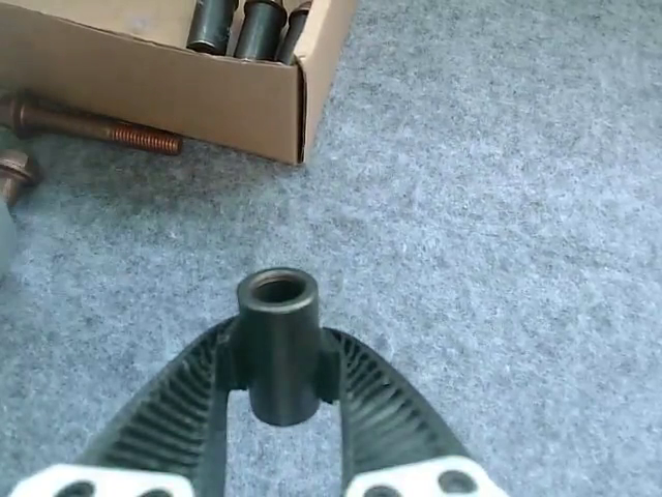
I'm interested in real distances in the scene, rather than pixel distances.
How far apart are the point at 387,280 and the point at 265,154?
0.251ft

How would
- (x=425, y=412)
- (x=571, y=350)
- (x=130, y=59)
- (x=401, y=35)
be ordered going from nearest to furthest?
(x=425, y=412)
(x=130, y=59)
(x=571, y=350)
(x=401, y=35)

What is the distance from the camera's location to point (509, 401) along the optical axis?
7.16 inches

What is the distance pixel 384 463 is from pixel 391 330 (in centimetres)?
10.9

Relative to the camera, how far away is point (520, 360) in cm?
18.8

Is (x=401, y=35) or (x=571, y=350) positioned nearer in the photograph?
(x=571, y=350)

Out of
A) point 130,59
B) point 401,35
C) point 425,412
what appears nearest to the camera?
point 425,412

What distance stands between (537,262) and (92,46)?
190mm

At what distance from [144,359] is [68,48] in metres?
0.12

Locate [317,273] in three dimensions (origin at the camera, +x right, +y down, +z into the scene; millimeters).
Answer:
(-9, 11, 196)

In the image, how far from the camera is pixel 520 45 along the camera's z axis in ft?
0.77

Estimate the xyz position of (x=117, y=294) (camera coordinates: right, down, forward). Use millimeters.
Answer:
(-90, 19, 190)

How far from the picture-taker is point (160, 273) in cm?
19.4

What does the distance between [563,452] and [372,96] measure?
173 mm

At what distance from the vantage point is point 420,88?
0.23m

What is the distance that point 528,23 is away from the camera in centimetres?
24.0

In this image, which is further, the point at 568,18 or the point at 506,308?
the point at 568,18

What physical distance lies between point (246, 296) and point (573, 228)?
0.531ft

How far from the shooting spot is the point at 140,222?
0.662ft

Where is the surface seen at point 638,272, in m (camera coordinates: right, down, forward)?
(0.129, 0.011, 0.202)

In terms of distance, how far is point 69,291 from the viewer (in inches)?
7.47

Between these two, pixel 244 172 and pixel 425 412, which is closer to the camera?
pixel 425 412

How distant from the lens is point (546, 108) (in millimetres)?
226
